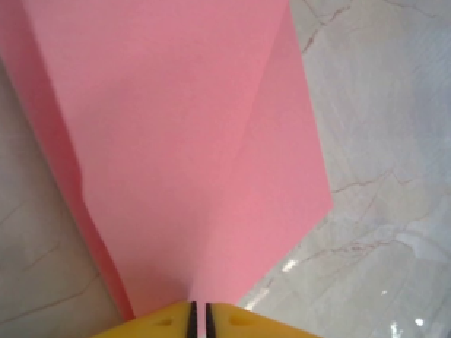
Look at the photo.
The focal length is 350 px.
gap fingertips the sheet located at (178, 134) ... 4.9 cm.
